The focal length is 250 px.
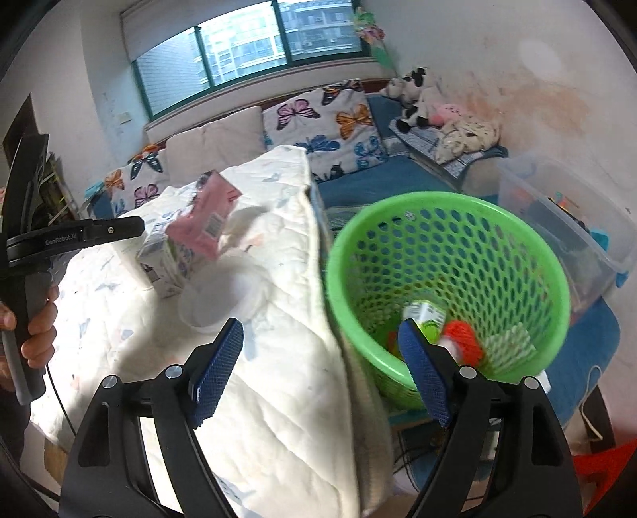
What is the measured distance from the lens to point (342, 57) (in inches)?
60.67

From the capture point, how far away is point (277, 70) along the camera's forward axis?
5.101 feet

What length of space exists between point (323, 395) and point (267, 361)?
5.3 cm

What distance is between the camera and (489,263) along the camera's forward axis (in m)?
0.297

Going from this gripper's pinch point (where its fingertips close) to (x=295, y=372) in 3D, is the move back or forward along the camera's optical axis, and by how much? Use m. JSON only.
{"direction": "forward", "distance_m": 0.038}

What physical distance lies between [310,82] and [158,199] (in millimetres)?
1596

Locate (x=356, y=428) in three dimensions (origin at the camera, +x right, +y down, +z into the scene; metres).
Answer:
(0.025, 0.115, 0.135)

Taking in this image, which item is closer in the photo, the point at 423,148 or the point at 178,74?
the point at 423,148

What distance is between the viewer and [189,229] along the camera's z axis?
25.2 centimetres

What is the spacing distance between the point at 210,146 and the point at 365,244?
3.680 ft

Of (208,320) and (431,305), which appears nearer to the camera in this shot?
(208,320)

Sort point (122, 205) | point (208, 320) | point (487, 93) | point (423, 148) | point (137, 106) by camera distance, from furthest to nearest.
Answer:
point (137, 106)
point (122, 205)
point (423, 148)
point (487, 93)
point (208, 320)

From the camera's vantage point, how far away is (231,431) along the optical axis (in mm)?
137

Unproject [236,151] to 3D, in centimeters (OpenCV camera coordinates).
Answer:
(-41.4, -52.0, 108.3)

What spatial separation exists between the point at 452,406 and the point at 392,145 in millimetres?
1396

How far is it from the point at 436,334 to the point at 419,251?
0.132 metres

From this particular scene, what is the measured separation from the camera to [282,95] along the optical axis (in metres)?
1.611

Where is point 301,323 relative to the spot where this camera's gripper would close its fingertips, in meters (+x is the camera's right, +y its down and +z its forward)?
(-0.017, 0.019, 0.071)

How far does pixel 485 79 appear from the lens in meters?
0.621

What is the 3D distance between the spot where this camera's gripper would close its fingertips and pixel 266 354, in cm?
8.2

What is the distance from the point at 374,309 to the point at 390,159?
1.076 m

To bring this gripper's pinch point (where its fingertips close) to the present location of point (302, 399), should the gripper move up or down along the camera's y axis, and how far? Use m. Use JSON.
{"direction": "down", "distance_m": 0.063}

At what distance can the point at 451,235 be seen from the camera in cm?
32.5

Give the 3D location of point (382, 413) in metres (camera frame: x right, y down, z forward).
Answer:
(0.047, 0.119, 0.155)

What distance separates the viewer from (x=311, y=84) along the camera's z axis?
1.585 m

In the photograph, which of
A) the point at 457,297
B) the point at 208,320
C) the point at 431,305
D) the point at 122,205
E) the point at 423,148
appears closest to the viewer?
the point at 208,320

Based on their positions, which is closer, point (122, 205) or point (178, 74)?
point (122, 205)
